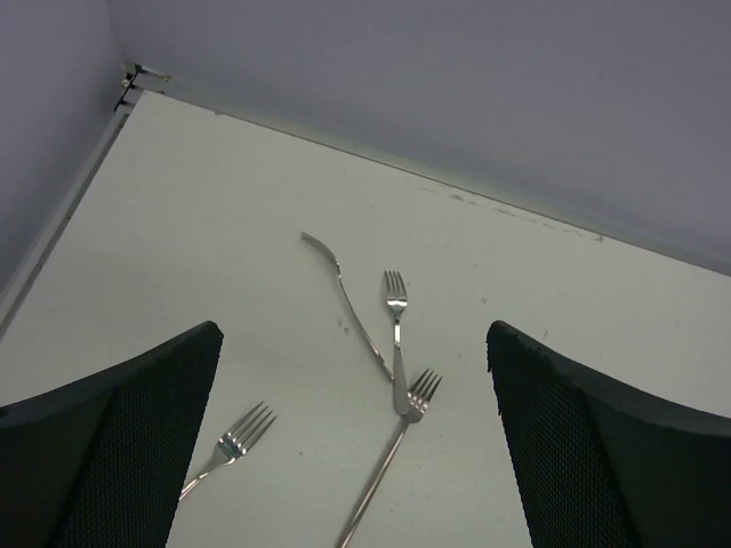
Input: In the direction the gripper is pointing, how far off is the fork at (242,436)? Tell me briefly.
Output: 3.3in.
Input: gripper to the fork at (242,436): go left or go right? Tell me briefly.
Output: It's left for the fork at (242,436).
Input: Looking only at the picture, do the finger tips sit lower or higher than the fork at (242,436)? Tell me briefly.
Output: The finger tips are higher in the picture.
